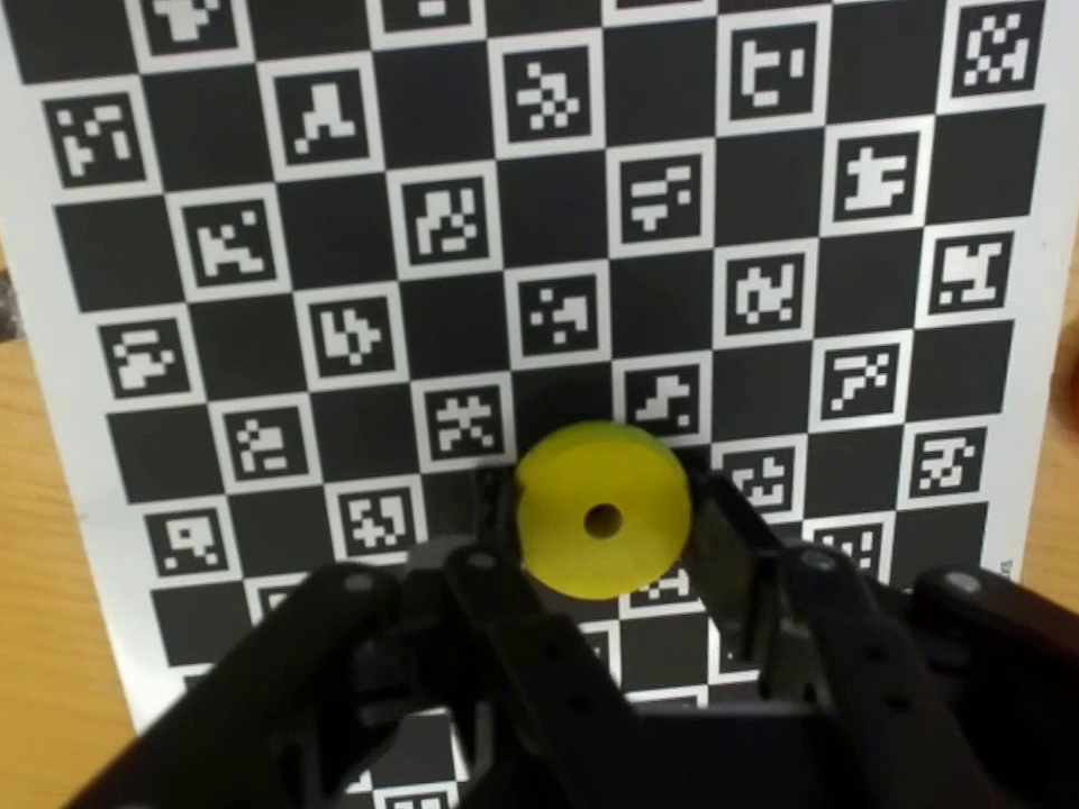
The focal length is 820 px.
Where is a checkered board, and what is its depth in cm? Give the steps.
Location: (460, 324)
Edge pixels: (36, 362), (1050, 362)
Size in pixels = 1050 - 36 = 1014 px
Real size ≈ 19.9 cm
Distance = focal length · real size / size in pixels = 820 · 19.9 / 1014 = 16.1 cm
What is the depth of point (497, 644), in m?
0.098
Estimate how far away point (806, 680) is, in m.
0.102
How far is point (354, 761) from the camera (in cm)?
11.6
